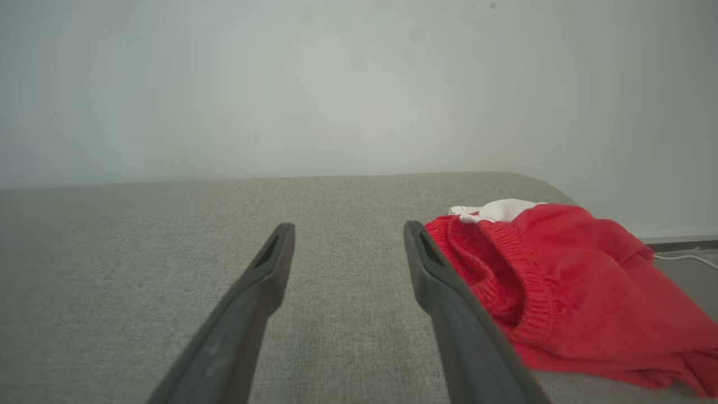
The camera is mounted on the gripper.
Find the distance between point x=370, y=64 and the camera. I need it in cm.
That's 41.6 cm.
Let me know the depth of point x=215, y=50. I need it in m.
Maybe 0.395 m.
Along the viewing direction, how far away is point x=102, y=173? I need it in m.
Point x=102, y=173 sits about 0.489 m away.
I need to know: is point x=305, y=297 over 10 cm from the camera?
Yes
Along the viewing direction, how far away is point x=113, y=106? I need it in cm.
I'd estimate 42.7 cm.
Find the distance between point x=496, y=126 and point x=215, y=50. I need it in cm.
It comes to 46.6 cm.
